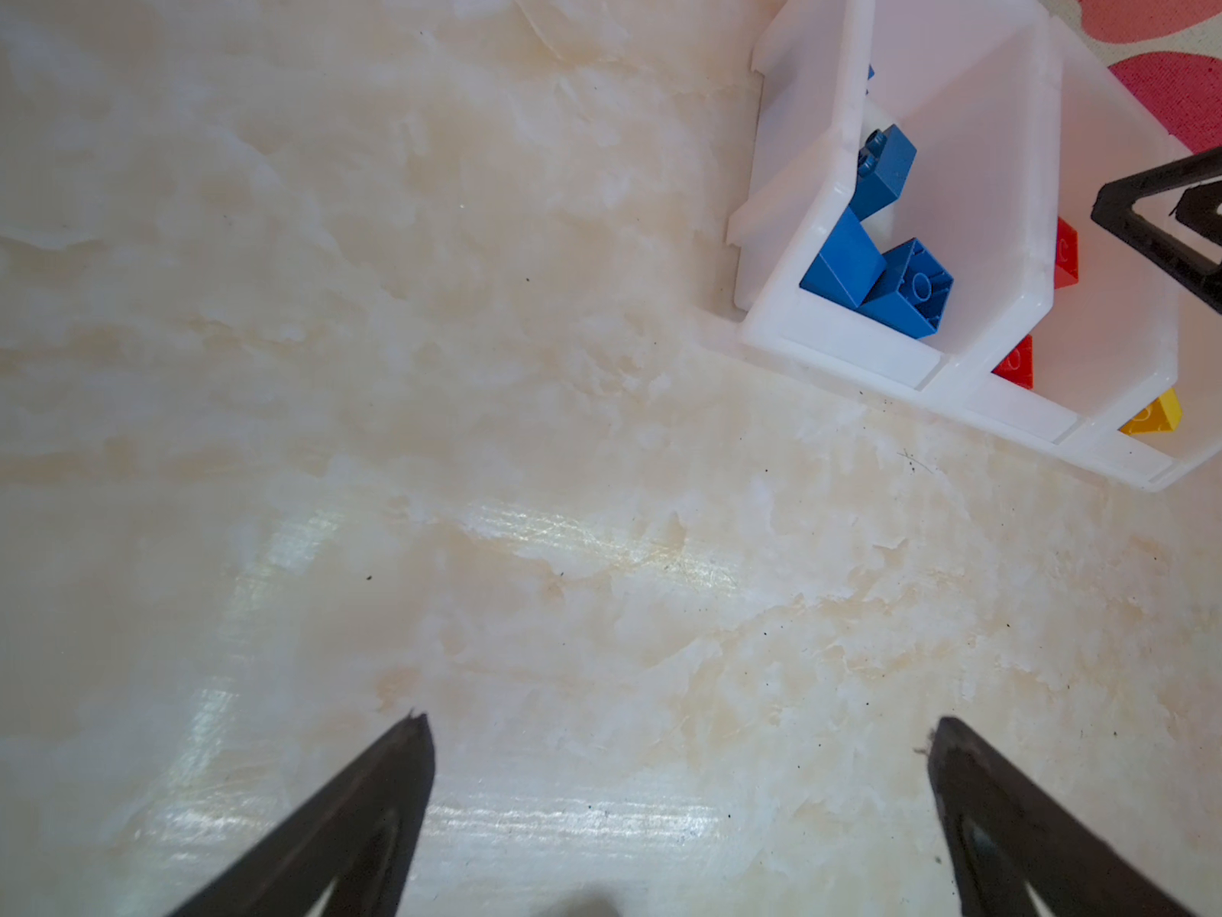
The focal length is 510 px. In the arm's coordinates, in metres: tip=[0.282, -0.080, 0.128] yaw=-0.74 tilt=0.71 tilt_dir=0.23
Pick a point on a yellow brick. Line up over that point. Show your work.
Yellow brick: pixel (1156, 425)
Spot straight below the gripper: (539, 618)
Error right in the picture ≈ 0.403 m
Error up in the picture ≈ 0.091 m
Picture right, in the arm's axes = (cos(yaw), sin(yaw)) = (cos(-0.74), sin(-0.74)) = (0.738, -0.674)
Picture up, in the arm's axes = (-sin(yaw), cos(yaw)) = (0.674, 0.738)
Move = error right × picture right + error up × picture up = 0.403 × (0.738, -0.674) + 0.091 × (0.674, 0.738) = (0.359, -0.204) m
Target = tip + move = (0.282, -0.080) + (0.359, -0.204) = (0.641, -0.284) m
Length of the move = √(0.359² + (-0.204)²) = 0.413 m
Already lined up (within 0.02 m)? 0.413 ≥ 0.02, so no
